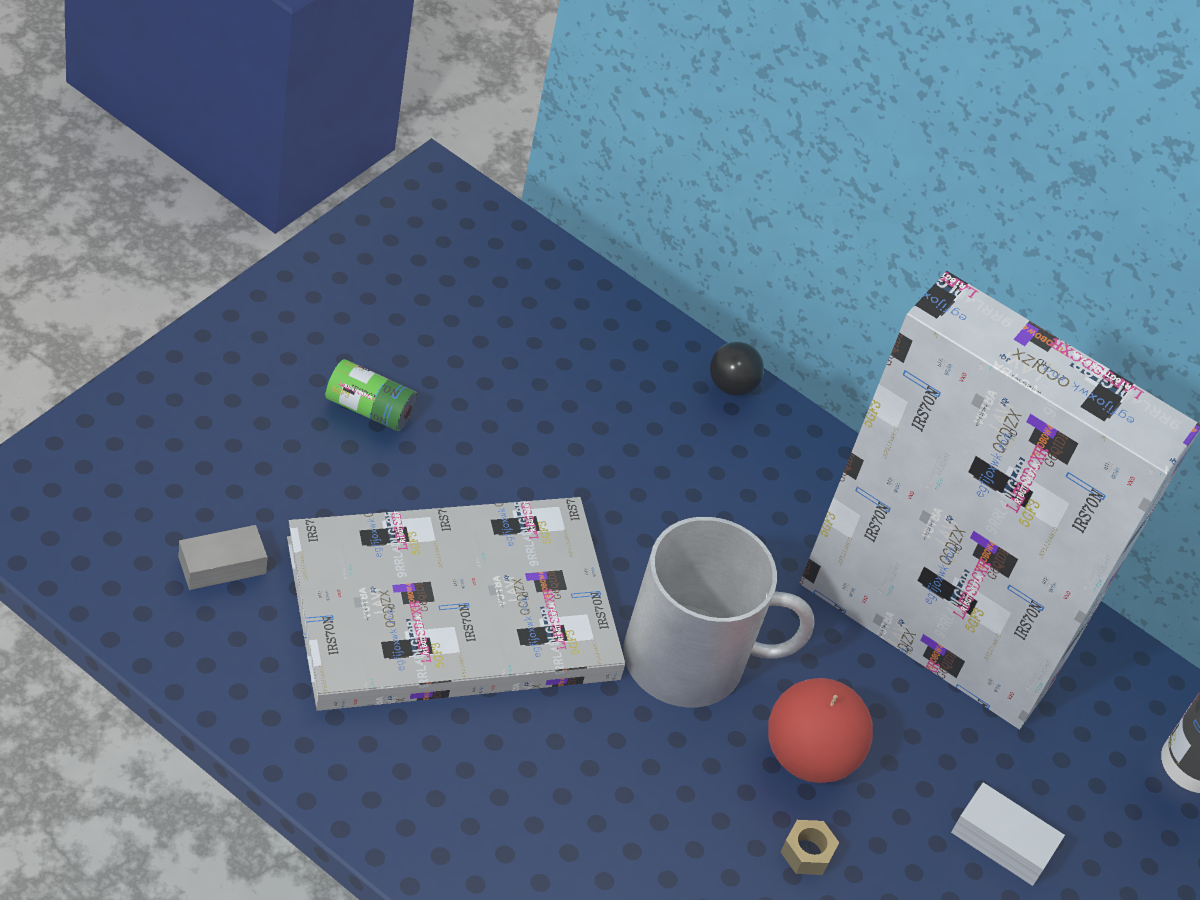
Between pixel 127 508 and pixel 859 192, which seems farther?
pixel 859 192

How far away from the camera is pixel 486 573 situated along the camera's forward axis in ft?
5.287

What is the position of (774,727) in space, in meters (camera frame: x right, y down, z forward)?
(0.120, 0.190, 1.545)

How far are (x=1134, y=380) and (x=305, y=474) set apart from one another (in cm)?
66.9

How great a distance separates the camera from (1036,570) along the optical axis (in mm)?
1518

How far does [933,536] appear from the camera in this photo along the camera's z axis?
1.559 meters

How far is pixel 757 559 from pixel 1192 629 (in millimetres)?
544

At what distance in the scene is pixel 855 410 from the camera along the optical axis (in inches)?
80.46

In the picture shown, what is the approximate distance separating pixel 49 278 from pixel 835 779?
68.65 inches

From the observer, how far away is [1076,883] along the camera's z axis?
5.099 feet

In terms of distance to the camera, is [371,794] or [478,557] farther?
[478,557]

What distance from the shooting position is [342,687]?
1532mm

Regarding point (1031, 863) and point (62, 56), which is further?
point (62, 56)

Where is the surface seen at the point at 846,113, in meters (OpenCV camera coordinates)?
(0.202, -0.276, 1.848)

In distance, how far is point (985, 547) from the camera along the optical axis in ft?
5.035

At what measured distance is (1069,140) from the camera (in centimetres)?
171.9

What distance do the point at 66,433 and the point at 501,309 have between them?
36.1 cm

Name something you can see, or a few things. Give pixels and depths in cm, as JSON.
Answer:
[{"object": "box", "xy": [991, 497], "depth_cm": 150.2}, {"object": "nut", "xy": [813, 835], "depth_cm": 153.4}]
